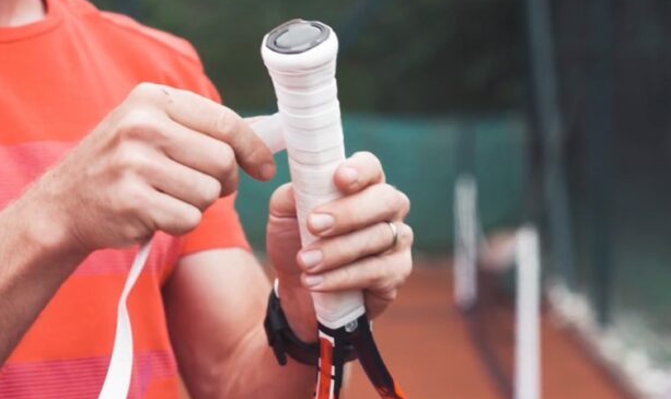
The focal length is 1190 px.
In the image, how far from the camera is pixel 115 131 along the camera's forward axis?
1.17 meters

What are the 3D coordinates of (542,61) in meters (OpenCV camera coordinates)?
(1.47, -0.98, 8.44)

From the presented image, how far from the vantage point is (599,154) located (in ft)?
24.4

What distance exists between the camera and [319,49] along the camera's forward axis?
3.74ft

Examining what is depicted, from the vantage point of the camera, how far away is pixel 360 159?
4.18 feet

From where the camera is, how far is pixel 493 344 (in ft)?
24.5

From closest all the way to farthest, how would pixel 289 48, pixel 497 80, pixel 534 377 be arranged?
pixel 289 48 < pixel 534 377 < pixel 497 80

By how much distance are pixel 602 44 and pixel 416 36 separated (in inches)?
139

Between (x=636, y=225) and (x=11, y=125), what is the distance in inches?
231

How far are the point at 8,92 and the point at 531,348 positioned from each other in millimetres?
4127

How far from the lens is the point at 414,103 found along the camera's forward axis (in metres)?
10.6

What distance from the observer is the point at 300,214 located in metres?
1.29

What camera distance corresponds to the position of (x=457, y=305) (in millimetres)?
8571

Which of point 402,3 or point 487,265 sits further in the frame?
point 402,3

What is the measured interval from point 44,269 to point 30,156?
0.31 meters

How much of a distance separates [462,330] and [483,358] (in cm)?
74

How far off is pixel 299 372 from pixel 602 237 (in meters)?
6.03

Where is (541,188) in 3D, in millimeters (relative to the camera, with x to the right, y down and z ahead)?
(1577, -84, 9088)

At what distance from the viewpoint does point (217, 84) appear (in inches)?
409

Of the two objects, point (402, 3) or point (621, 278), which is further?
point (402, 3)

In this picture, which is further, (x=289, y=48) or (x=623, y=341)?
(x=623, y=341)

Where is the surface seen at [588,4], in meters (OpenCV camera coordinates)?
(1.69, -1.30, 7.91)

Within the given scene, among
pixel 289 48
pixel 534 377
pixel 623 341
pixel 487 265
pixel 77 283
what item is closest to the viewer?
pixel 289 48
